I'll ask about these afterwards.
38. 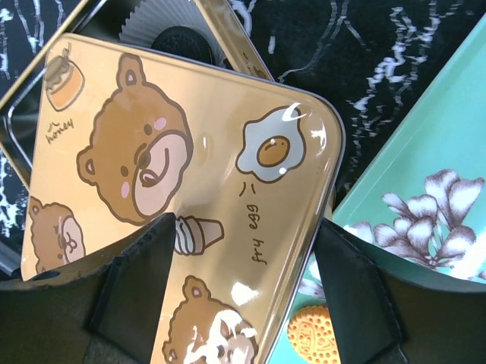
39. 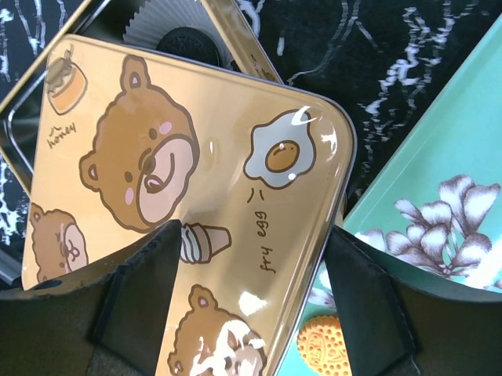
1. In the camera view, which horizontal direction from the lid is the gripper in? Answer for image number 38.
Right.
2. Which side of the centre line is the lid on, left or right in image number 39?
Left.
